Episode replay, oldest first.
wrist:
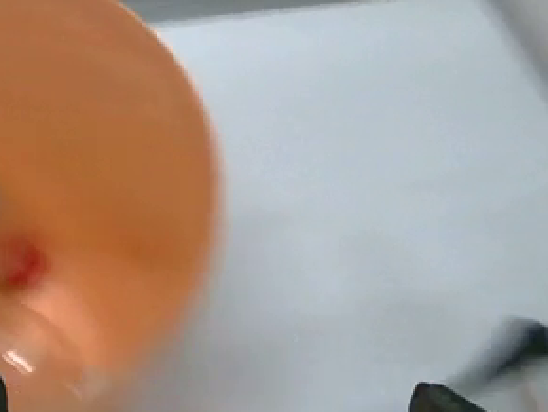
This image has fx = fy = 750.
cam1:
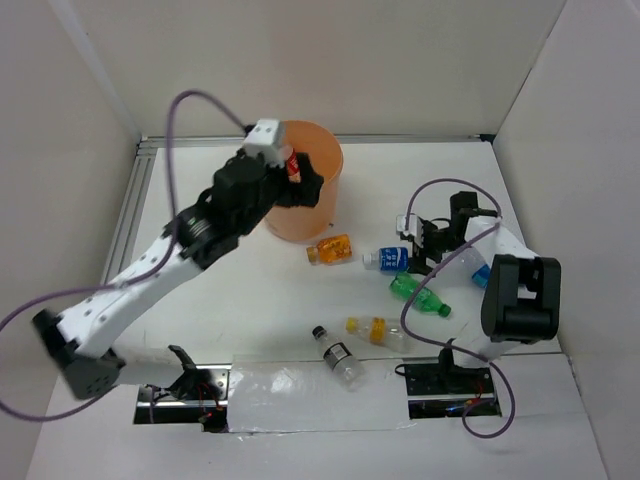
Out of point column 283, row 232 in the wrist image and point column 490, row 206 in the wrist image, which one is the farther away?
Point column 490, row 206 in the wrist image is further away.
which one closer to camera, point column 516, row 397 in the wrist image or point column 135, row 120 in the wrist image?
Point column 135, row 120 in the wrist image, it seems.
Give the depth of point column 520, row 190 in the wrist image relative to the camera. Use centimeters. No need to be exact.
I'd say 74 cm.
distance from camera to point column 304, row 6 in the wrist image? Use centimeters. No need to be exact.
About 78 cm from the camera.
